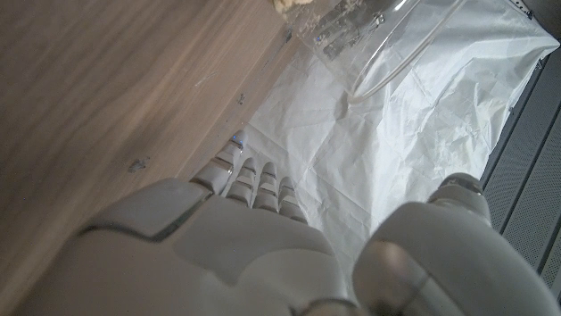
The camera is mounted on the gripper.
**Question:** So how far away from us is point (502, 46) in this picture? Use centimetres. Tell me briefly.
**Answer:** It's roughly 79.1 centimetres from the lens.

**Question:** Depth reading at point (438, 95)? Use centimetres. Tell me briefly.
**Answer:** That's 77.6 centimetres.

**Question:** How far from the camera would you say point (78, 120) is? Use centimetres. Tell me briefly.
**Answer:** I'd say 10.6 centimetres.

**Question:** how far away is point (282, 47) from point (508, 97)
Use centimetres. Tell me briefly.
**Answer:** Best guess: 96.4 centimetres.

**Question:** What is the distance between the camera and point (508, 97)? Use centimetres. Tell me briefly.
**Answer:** Its depth is about 79.1 centimetres.

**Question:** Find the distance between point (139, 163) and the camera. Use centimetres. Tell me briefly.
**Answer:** Its depth is about 18.9 centimetres.

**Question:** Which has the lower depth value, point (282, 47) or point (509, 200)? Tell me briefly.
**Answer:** Point (282, 47), it seems.

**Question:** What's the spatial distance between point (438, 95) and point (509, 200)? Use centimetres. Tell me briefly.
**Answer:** That's roughly 121.5 centimetres.

